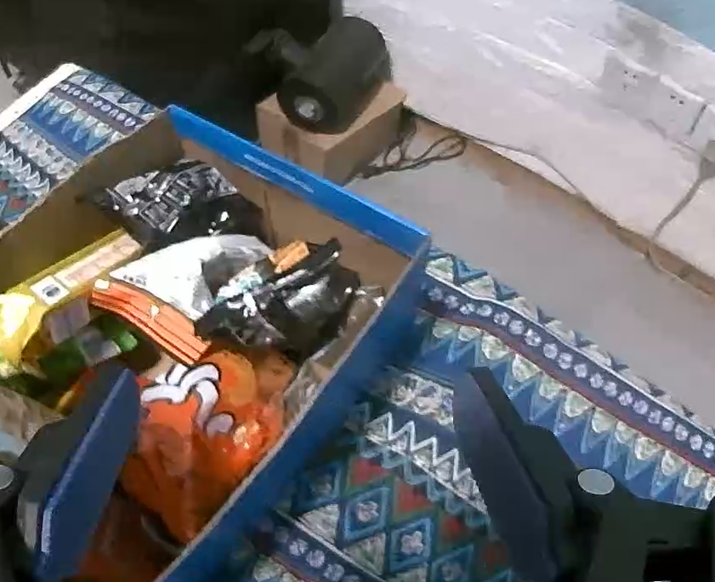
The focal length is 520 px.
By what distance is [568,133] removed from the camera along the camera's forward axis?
32.67 inches

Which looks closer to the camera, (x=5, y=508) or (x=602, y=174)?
(x=5, y=508)

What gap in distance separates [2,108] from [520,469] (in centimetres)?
148.5

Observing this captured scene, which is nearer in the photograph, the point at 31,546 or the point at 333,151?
the point at 31,546

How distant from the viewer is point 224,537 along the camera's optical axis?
23.9 centimetres

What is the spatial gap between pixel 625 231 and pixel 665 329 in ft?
0.65

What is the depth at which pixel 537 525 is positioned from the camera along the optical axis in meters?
0.07

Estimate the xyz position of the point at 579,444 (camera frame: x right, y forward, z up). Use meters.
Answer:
(0.159, 0.340, -0.111)

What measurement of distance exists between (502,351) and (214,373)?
0.650ft

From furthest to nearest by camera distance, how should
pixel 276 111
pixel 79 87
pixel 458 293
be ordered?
pixel 276 111 > pixel 79 87 > pixel 458 293

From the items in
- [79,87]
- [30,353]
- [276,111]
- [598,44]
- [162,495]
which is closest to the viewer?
[162,495]

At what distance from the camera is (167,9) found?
0.61 metres

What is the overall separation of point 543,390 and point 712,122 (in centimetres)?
59.4

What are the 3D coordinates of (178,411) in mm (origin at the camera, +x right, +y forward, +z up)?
(-90, 253, -63)

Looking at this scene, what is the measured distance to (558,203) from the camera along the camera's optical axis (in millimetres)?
943

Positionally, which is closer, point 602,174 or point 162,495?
point 162,495

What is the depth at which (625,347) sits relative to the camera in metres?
0.81

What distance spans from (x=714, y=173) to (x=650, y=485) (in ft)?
2.00

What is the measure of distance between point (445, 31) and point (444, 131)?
22.5 centimetres

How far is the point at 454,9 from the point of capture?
77.9cm

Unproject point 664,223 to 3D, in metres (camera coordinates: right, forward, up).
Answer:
(0.557, 0.825, 0.107)

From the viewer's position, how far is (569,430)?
0.34m

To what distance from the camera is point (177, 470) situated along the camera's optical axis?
23.5 cm
